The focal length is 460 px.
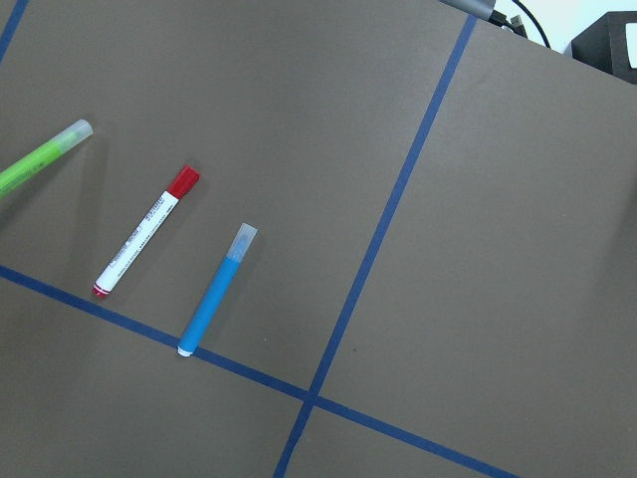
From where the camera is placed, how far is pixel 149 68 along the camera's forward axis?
0.437 meters

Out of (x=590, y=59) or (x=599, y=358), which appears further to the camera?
(x=590, y=59)

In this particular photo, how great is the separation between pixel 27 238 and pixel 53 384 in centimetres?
13.8

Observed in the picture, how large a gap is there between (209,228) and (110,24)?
0.711 feet

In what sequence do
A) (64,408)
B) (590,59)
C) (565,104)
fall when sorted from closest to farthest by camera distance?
(64,408)
(565,104)
(590,59)

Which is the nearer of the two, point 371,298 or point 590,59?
point 371,298

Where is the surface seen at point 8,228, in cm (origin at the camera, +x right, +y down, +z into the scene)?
(-28.9, -0.8, 42.6)

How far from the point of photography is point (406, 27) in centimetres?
44.7

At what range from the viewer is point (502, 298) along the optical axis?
442 mm

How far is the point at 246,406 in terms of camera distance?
1.408ft

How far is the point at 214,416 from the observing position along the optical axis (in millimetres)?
428

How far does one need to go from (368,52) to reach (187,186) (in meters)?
0.216

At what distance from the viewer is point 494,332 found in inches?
17.33

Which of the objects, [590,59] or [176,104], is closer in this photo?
[176,104]

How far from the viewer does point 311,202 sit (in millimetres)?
438

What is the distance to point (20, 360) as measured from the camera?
1.385 feet

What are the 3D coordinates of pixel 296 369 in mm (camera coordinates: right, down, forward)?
(-21, 125, 432)

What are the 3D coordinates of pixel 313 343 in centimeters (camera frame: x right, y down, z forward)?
(-0.5, 10.0, 43.4)

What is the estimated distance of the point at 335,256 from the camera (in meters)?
0.437

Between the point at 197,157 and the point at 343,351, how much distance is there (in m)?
0.230

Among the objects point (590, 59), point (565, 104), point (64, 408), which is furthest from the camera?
point (590, 59)

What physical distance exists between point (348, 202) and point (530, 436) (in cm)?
28.3

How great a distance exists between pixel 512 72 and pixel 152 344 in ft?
1.418
